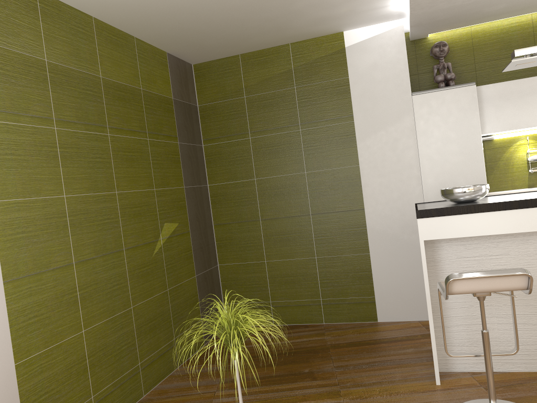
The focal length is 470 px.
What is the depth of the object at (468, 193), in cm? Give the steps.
Edges: (441, 196), (489, 190)
Actual size ≈ 32.8 cm
Apparent size = √((489 - 441)² + (196 - 190)²) = 48 px
Distance from the camera = focal length · actual size / apparent size = 470 · 32.8 / 48 = 321.2 cm
